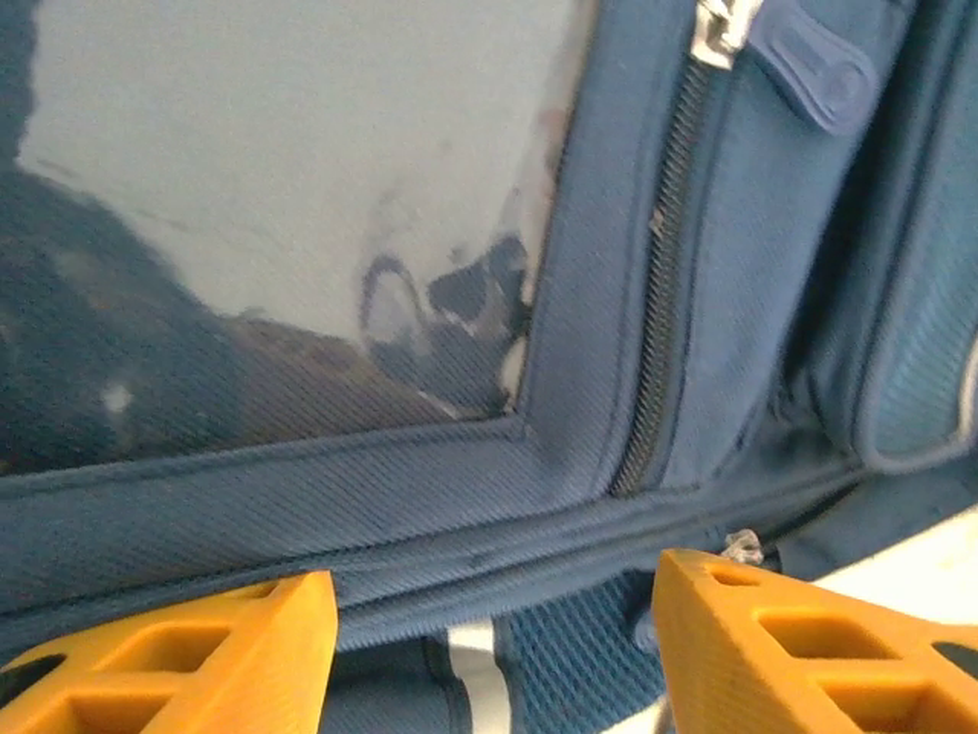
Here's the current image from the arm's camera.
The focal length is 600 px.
**Question:** My fingers vs the zip at (657, 291): how far apart, left to right?
A) left by 3.0 cm
B) right by 3.0 cm
**Answer:** B) right by 3.0 cm

**Question:** How far are you from the student bag at (459, 505)? Measure from the fingertips. (Unit: cm)
**Answer:** 1.2 cm

**Question:** Tell me whether the zip at (657, 291) is above or below the gripper axis in the wrist view, and how far.
A) up by 3.7 cm
B) down by 3.7 cm
**Answer:** A) up by 3.7 cm

**Question:** Looking down the gripper's axis, how far ahead of the tips is the zip at (657, 291)?
A) 1.8 cm
B) 3.1 cm
C) 1.0 cm
**Answer:** B) 3.1 cm

